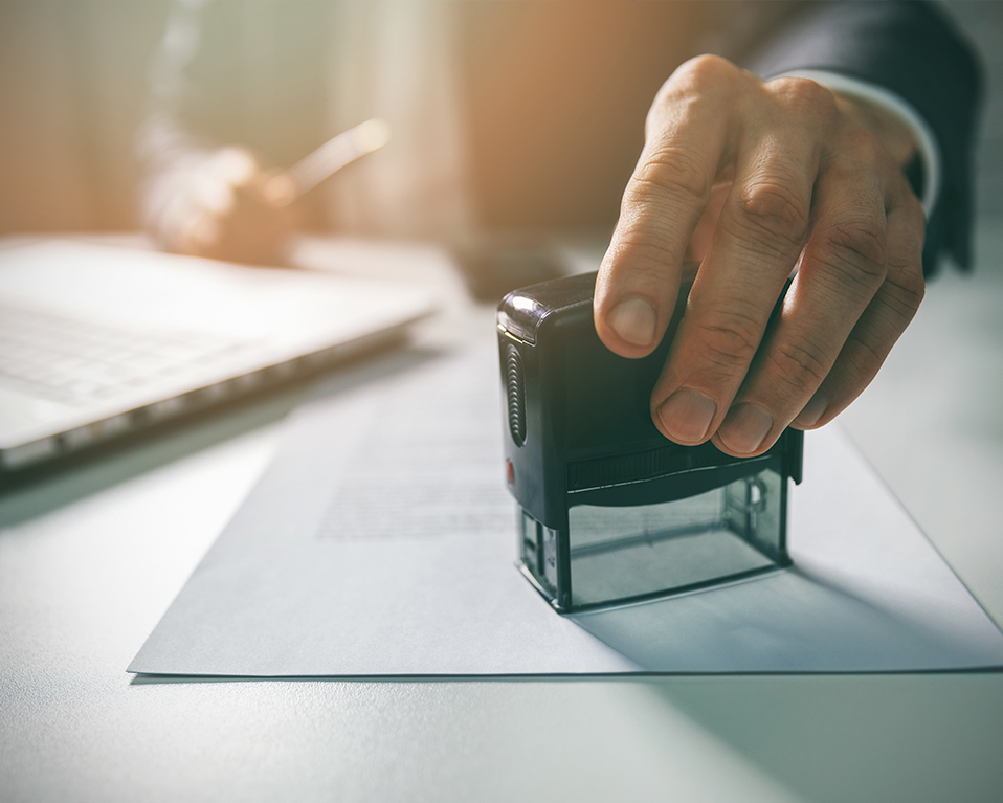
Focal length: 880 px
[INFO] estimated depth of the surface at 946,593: 200 millimetres.
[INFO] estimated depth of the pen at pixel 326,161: 532 millimetres.
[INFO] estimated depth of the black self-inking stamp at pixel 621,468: 200 millimetres.
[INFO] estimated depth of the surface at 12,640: 203 millimetres.
